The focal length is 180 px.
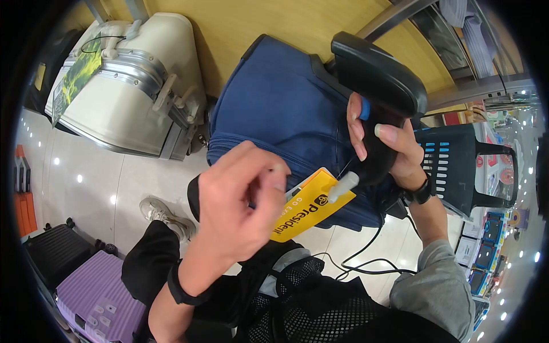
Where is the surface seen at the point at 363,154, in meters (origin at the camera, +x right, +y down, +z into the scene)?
(0.086, -0.024, 0.171)

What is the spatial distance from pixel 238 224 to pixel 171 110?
1.026 ft

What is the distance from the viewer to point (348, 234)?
0.86m

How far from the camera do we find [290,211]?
232 millimetres

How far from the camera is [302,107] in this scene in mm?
184

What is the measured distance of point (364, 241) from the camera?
857 millimetres

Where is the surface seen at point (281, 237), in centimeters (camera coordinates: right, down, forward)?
(0.0, 10.1, 28.1)

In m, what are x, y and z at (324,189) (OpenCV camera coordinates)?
(0.051, 0.015, 0.206)

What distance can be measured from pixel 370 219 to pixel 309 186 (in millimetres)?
136

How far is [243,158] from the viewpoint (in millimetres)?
139

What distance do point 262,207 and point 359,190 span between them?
0.17m

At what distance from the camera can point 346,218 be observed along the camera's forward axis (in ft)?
0.84

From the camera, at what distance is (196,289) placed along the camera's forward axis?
146mm

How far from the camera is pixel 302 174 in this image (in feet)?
0.70

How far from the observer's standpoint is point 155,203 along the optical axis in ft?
1.86
